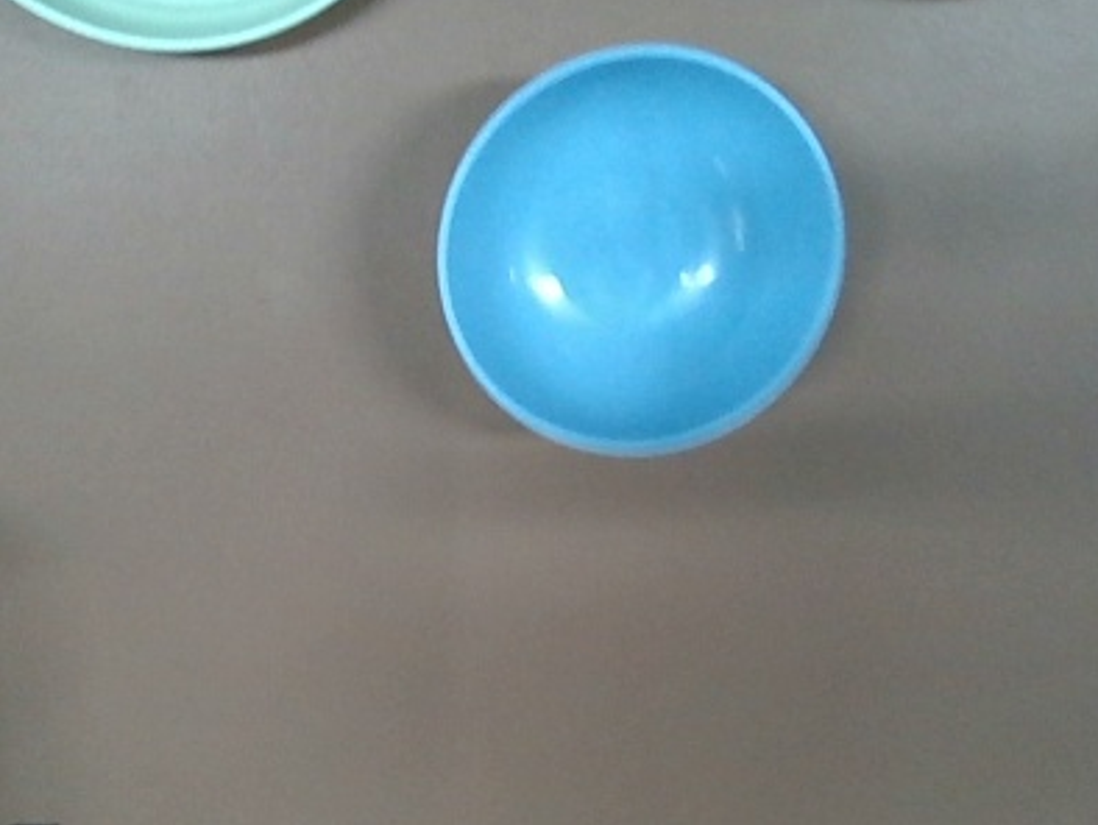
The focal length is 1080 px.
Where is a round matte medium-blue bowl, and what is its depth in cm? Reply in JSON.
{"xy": [645, 221], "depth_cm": 39.9}
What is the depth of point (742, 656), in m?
0.465
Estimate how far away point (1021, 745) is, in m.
0.478
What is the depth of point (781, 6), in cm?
38.9
